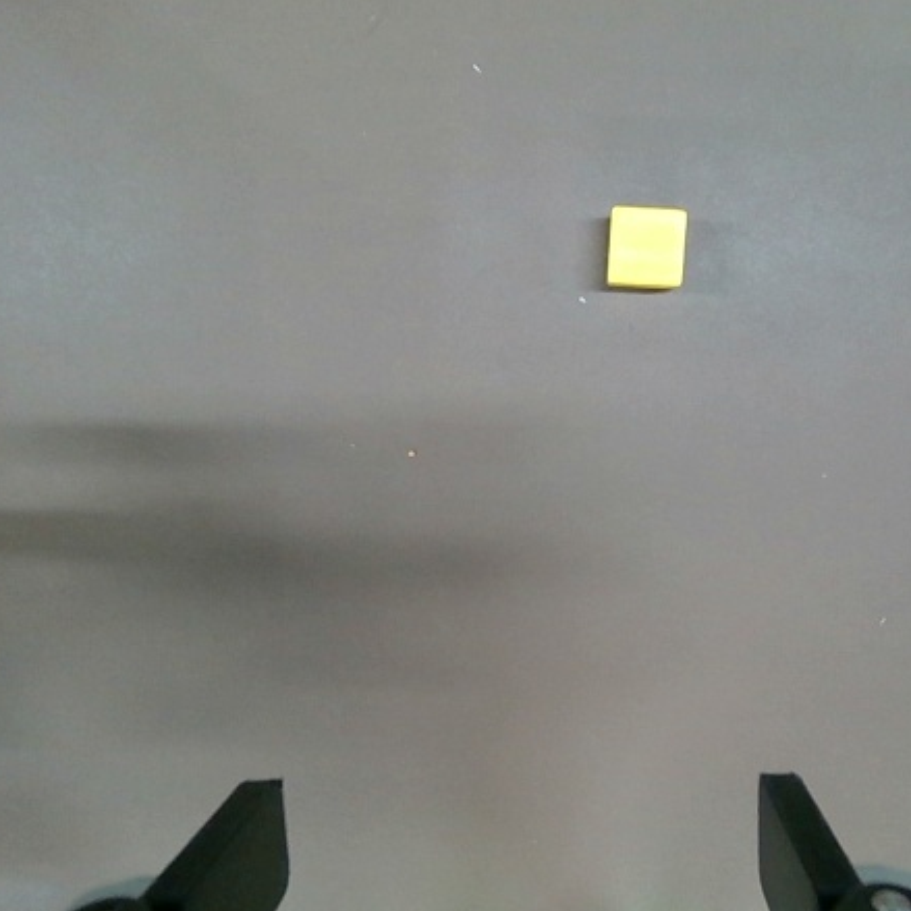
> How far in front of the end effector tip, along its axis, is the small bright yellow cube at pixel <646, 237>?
0.388 m
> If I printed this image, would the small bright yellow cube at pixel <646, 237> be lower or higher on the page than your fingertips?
higher
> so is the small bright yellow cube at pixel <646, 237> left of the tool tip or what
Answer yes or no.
no
